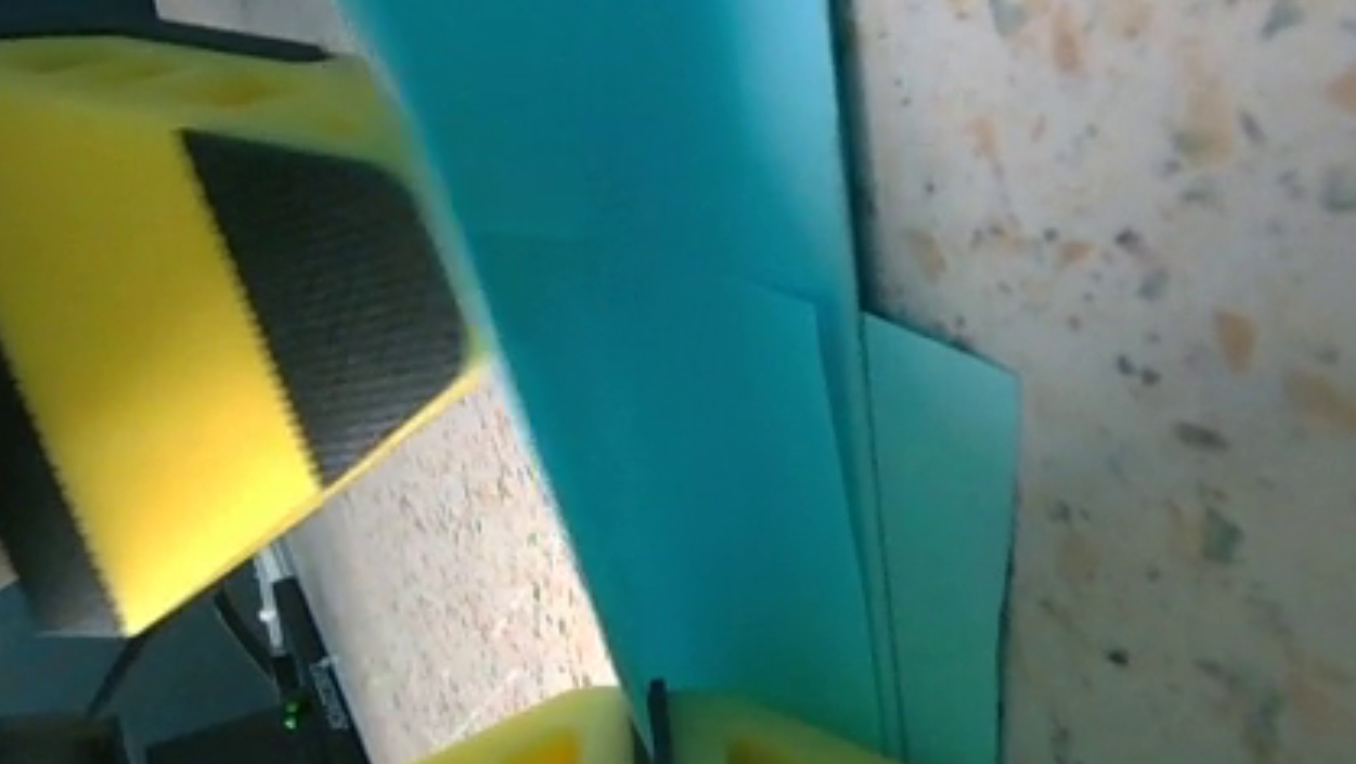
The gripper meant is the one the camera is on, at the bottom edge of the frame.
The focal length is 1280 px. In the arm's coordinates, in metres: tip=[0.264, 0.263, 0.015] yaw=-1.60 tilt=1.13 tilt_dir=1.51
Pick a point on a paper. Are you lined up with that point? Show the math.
Paper: at (941, 401)
Spot straight below the gripper: (810, 703)
Offset right in the picture ≈ 0.014 m
Offset up in the picture ≈ 0.033 m
Picture right, in the arm's axes = (cos(yaw), sin(yaw)) = (cos(-1.60), sin(-1.60)) = (-0.029, -1.000)
Picture up, in the arm's axes = (-sin(yaw), cos(yaw)) = (1.000, -0.029)
Move = offset right · picture right + offset up · picture up = 0.014 · (-0.029, -1.000) + 0.033 · (1.000, -0.029) = (0.033, -0.015) m
Target = tip + move = (0.264, 0.263) + (0.033, -0.015) = (0.297, 0.248) m
Length of the move = √(0.033² + (-0.015)²) = 0.036 m
Lined up (within 0.02 m)? 0.036 ≥ 0.02, so no
